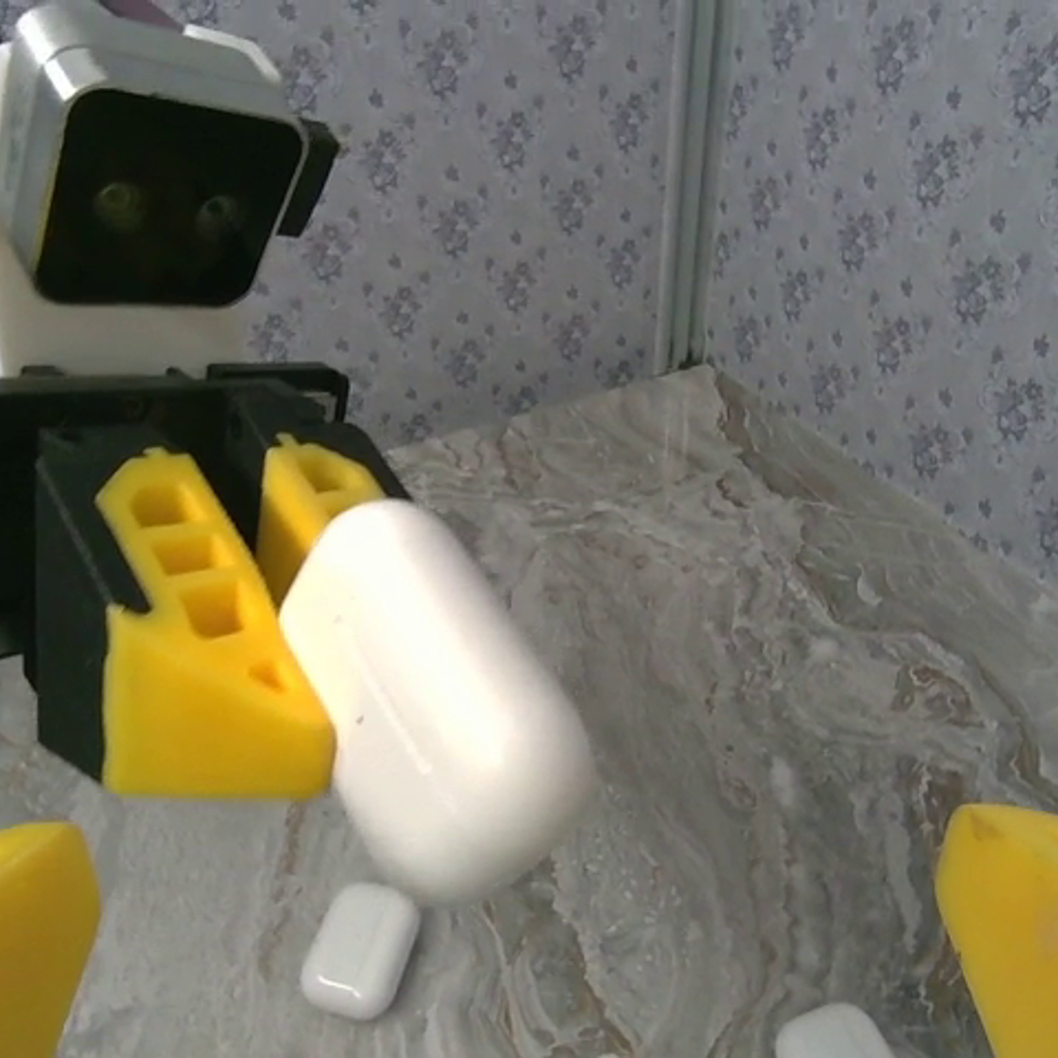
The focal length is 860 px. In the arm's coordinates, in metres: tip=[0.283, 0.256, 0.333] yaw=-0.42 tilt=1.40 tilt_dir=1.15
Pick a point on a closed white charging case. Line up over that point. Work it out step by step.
Closed white charging case: pixel (441, 695)
Spot straight below the gripper: below the picture
Gap right in the picture ≈ -0.010 m
Gap up in the picture ≈ 0.027 m
Picture right, in the arm's axes = (cos(yaw), sin(yaw)) = (cos(-0.42), sin(-0.42)) = (0.913, -0.408)
Picture up, in the arm's axes = (-sin(yaw), cos(yaw)) = (0.408, 0.913)
Move = gap right × picture right + gap up × picture up = -0.010 × (0.913, -0.408) + 0.027 × (0.408, 0.913) = (0.002, 0.029) m
Goal = tip + move = (0.283, 0.256) + (0.002, 0.029) = (0.285, 0.285) m
Length of the move = √(0.002² + 0.029²) = 0.029 m
Lined up already (within 0.02 m)? 0.029 ≥ 0.02, so no
